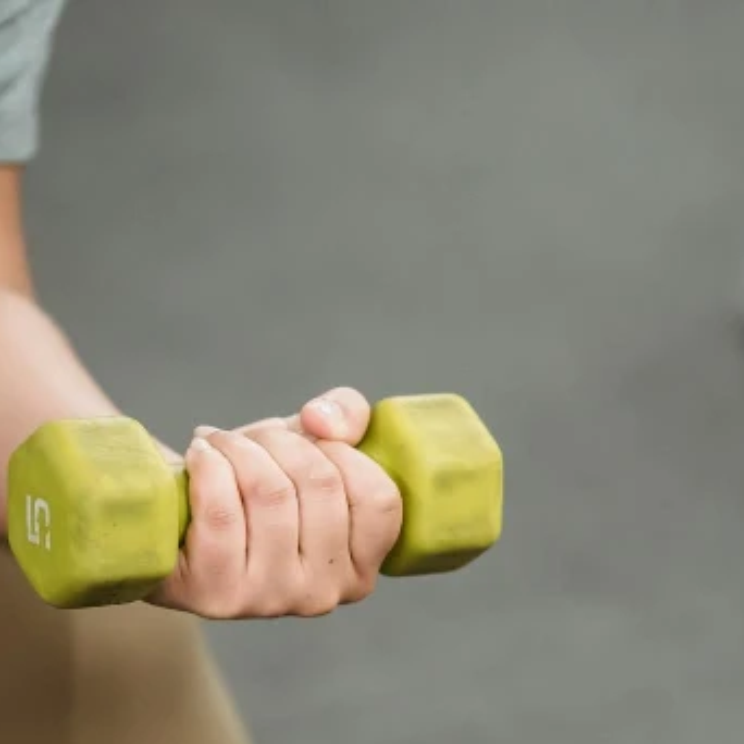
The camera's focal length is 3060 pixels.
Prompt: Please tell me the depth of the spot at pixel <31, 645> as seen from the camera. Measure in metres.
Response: 1.420 m

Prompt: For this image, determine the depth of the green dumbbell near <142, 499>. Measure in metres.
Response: 1.160 m

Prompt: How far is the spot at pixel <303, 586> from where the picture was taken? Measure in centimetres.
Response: 120.3 cm

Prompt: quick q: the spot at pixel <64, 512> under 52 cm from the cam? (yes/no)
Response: no

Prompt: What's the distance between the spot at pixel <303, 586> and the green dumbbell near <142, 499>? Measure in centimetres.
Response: 7.7 cm

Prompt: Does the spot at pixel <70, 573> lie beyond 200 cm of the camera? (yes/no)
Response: no

